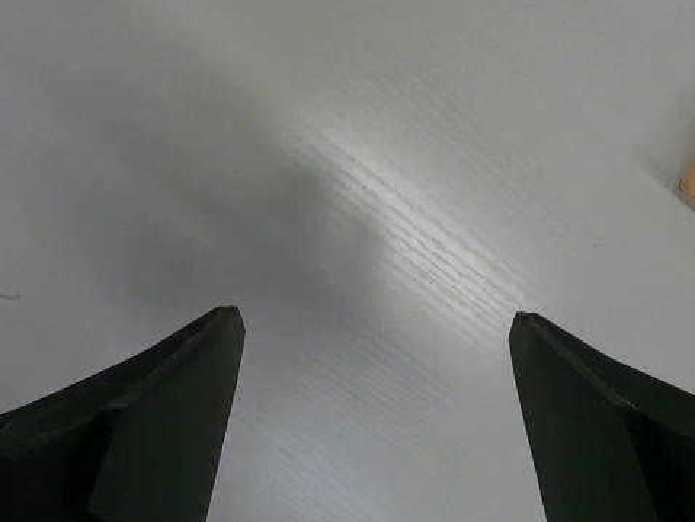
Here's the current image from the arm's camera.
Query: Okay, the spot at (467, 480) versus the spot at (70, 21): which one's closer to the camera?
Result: the spot at (70, 21)
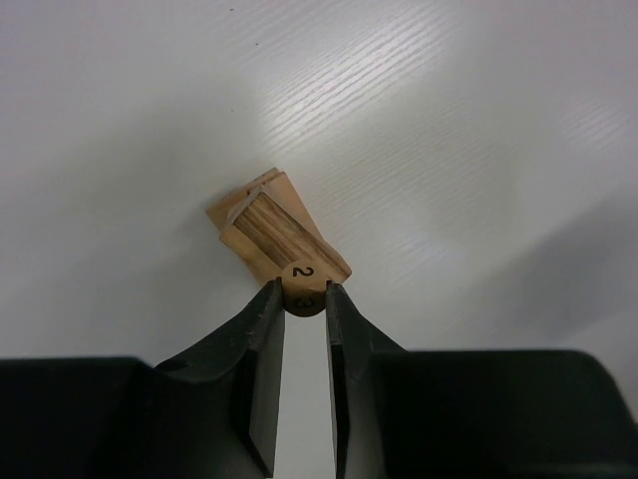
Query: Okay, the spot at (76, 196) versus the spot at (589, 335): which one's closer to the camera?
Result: the spot at (76, 196)
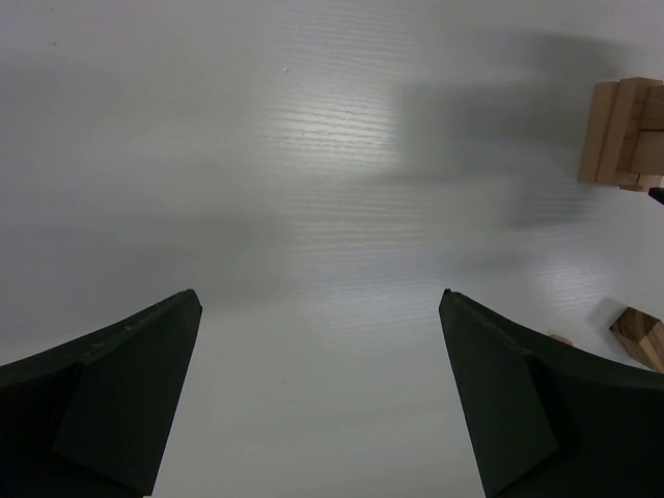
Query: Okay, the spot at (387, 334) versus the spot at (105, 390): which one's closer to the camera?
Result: the spot at (105, 390)
